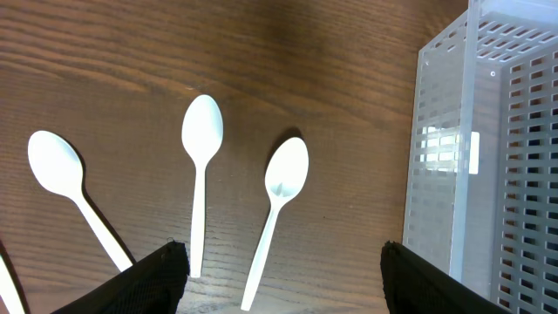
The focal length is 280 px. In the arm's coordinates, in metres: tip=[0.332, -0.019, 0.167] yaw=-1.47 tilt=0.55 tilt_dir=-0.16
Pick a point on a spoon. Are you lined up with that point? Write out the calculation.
Spoon: at (288, 167)
Spot straight below the gripper: (251, 205)
Error right in the image ≈ 0.033 m
Error up in the image ≈ 0.037 m
Image right, in the arm's axes = (cos(yaw), sin(yaw)) = (cos(-1.47), sin(-1.47)) = (0.101, -0.995)
Image up, in the arm's axes = (-sin(yaw), cos(yaw)) = (0.995, 0.101)
Move = error right × image right + error up × image up = 0.033 × (0.101, -0.995) + 0.037 × (0.995, 0.101) = (0.040, -0.029) m
Target = tip + move = (0.332, -0.019) + (0.040, -0.029) = (0.372, -0.048) m
Length of the move = √(0.040² + (-0.029)²) = 0.049 m
Lined up (within 0.02 m)? 0.049 ≥ 0.02, so no
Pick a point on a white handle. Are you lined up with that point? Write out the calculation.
White handle: at (105, 236)
Spot straight below the gripper: (251, 205)
Error right in the image ≈ -0.129 m
Error up in the image ≈ -0.027 m
Image right, in the arm's axes = (cos(yaw), sin(yaw)) = (cos(-1.47), sin(-1.47)) = (0.101, -0.995)
Image up, in the arm's axes = (-sin(yaw), cos(yaw)) = (0.995, 0.101)
Move = error right × image right + error up × image up = -0.129 × (0.101, -0.995) + (-0.027) × (0.995, 0.101) = (-0.040, 0.126) m
Target = tip + move = (0.332, -0.019) + (-0.040, 0.126) = (0.292, 0.107) m
Length of the move = √((-0.040)² + 0.126²) = 0.132 m
Lined up (within 0.02 m)? 0.132 ≥ 0.02, so no
